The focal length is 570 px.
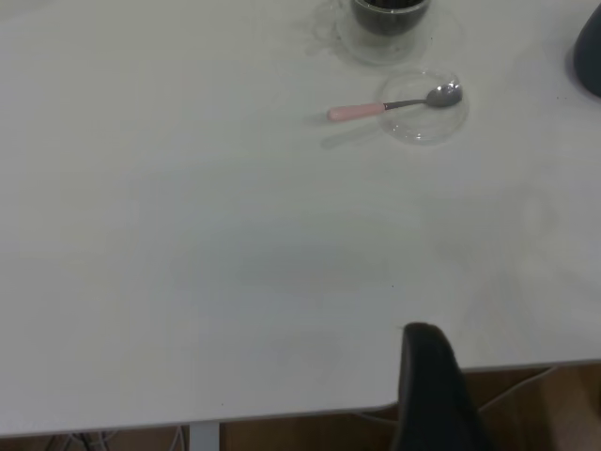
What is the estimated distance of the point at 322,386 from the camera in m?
0.457

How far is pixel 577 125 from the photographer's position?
556 mm

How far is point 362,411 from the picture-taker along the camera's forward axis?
456 mm

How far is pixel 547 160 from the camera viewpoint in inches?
21.31

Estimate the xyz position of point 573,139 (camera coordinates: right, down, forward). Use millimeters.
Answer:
(252, -88, 550)

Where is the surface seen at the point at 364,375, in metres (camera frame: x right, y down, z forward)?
(0.046, 0.114, 0.460)

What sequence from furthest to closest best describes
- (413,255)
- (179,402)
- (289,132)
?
(289,132), (413,255), (179,402)

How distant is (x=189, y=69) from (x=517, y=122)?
33.2cm

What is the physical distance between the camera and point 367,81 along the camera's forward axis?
0.585 metres

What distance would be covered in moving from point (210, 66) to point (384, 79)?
0.586ft

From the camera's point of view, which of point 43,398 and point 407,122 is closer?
point 43,398

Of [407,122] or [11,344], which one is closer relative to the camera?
[11,344]

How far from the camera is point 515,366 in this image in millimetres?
465

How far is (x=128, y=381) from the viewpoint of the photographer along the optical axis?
0.460m

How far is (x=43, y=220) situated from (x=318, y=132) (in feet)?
0.870

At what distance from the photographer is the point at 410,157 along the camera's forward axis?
0.546 metres

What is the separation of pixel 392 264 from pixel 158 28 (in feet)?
1.177
